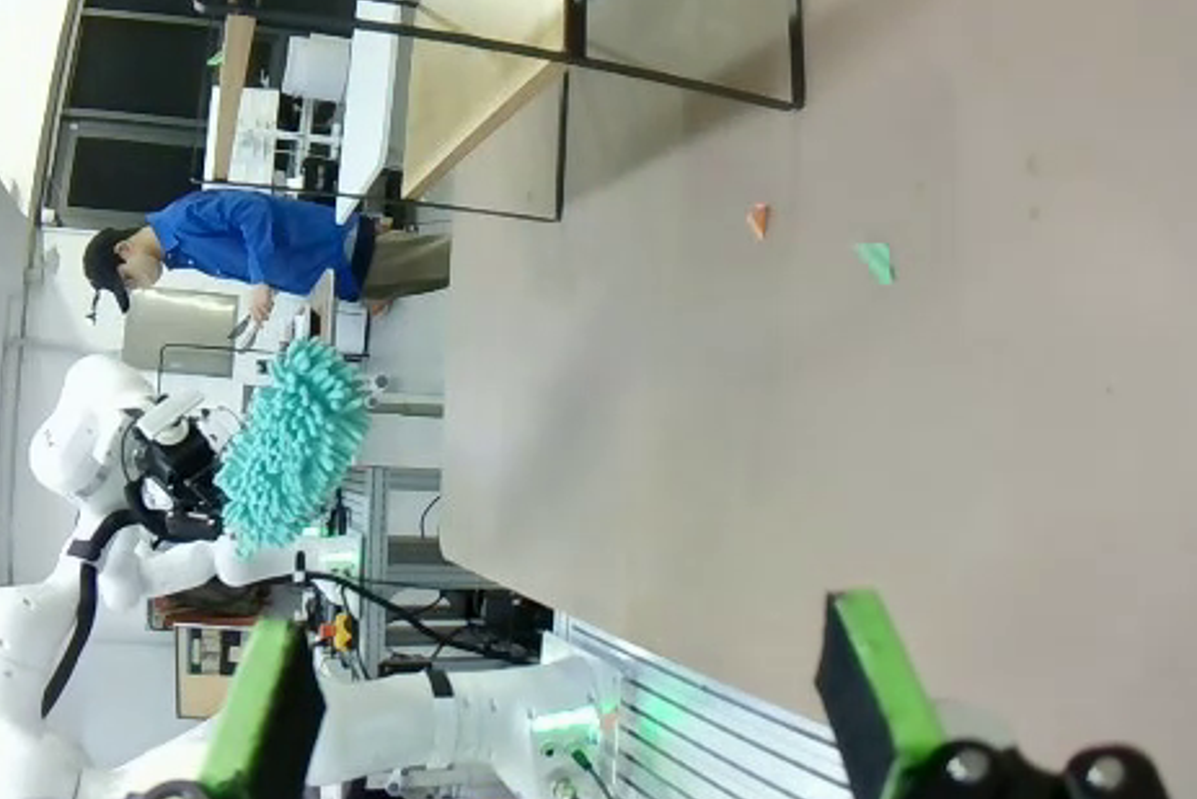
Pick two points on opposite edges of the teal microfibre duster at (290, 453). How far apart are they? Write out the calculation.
Physical size ≈ 9.4 cm
Opposite edges: (246, 427), (340, 483)
Apparent size = √((340 − 246)² + (483 − 427)²) = 109 px
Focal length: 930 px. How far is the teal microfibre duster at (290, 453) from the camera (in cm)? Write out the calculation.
Depth = focal length × physical size ÷ apparent size = 930 × 9.4 ÷ 109 = 80.2 cm
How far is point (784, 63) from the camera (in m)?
0.56
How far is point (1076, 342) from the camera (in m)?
0.34
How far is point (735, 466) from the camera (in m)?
0.59
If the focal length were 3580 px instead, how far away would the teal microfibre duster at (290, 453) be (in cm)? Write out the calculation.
Depth = focal length × physical size ÷ apparent size = 3580 × 9.4 ÷ 109 = 308.7 cm
